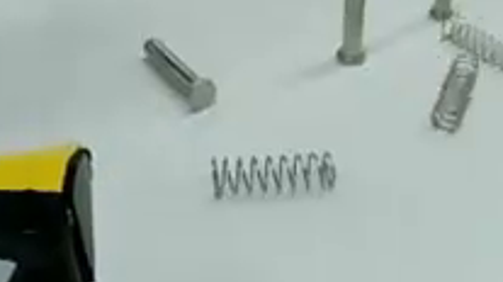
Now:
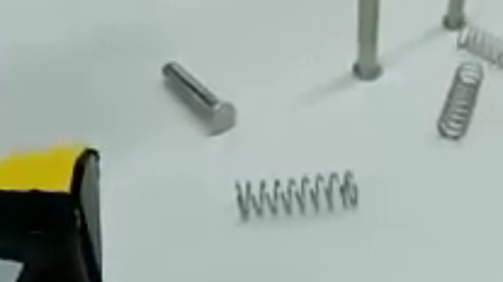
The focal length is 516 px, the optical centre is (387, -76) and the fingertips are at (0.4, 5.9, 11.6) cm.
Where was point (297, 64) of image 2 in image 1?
[281, 46]
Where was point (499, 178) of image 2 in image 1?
[486, 171]
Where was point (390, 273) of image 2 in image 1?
[367, 257]
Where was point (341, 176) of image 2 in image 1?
[320, 156]
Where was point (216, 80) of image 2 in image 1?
[196, 58]
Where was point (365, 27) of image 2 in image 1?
[351, 12]
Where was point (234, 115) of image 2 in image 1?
[214, 93]
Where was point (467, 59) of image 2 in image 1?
[455, 51]
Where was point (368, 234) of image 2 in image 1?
[350, 219]
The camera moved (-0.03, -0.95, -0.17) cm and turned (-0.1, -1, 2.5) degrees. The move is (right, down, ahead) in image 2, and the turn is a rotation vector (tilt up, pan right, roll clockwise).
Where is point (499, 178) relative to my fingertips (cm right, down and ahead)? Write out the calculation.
Match in image 1: (486, 171)
Lens distortion: too large to triangulate
Depth by eye ≈ 21.5 cm
Right of the camera ≈ 5.2 cm
Down from the camera ≈ 11.8 cm
Offset = (right, down, depth) − fingertips = (5.2, 11.8, 21.5) − (0.4, 5.9, 11.6) = (4.8, 5.9, 9.9) cm
Is that point where the fingertips would close? no
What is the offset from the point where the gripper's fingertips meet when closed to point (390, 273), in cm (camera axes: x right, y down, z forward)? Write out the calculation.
Match in image 1: (367, 257)
Lens distortion: too large to triangulate
Depth by eye ≈ 16.7 cm
Right of the camera ≈ 0.1 cm
Down from the camera ≈ 13.6 cm
Offset = (right, down, depth) − fingertips = (0.1, 13.6, 16.7) − (0.4, 5.9, 11.6) = (-0.3, 7.7, 5.1) cm
Is that point where the fingertips would close? no
